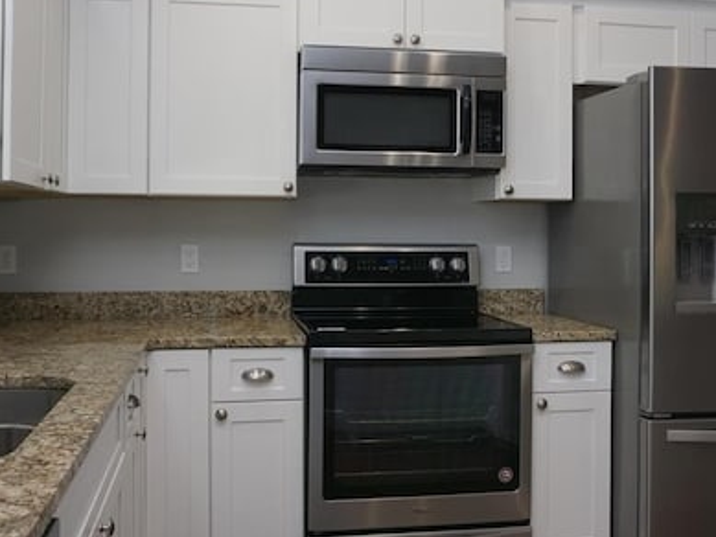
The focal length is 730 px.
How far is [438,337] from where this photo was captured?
2332 millimetres

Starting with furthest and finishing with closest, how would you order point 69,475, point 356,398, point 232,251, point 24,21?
point 232,251, point 356,398, point 24,21, point 69,475

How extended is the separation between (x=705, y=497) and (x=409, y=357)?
3.36 ft

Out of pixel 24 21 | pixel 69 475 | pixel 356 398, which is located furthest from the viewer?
pixel 356 398

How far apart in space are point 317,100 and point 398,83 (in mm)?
284

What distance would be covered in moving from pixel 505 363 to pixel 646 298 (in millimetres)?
482

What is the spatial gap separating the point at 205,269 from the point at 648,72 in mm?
1706

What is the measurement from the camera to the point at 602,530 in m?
2.55

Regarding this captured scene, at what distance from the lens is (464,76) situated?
2.49 meters

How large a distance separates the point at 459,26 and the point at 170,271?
1.41 meters

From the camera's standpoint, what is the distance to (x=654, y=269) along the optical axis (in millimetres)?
2260

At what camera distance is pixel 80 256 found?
2739 mm

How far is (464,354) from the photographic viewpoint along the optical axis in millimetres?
2359

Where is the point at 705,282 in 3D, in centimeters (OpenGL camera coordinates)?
(110, -4, -234)

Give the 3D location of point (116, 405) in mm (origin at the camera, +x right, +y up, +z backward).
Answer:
(-545, -308, -1652)

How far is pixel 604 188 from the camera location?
8.22 feet

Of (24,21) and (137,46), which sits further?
(137,46)

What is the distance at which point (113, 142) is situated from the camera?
7.94ft

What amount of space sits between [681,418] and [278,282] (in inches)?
58.2

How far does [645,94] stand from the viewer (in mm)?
2262

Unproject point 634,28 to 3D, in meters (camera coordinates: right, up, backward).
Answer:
(1.03, 0.90, -2.70)

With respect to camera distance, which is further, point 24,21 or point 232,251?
point 232,251

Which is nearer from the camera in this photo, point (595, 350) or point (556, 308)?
point (595, 350)
